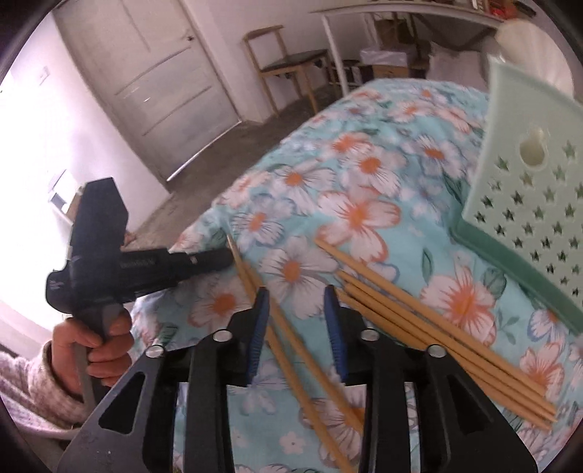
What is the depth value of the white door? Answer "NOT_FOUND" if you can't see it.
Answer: 100.8 cm
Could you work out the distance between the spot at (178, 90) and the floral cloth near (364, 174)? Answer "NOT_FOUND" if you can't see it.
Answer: 166.5 cm
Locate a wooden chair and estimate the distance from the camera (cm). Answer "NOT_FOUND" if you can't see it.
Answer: (287, 61), 114.3 cm
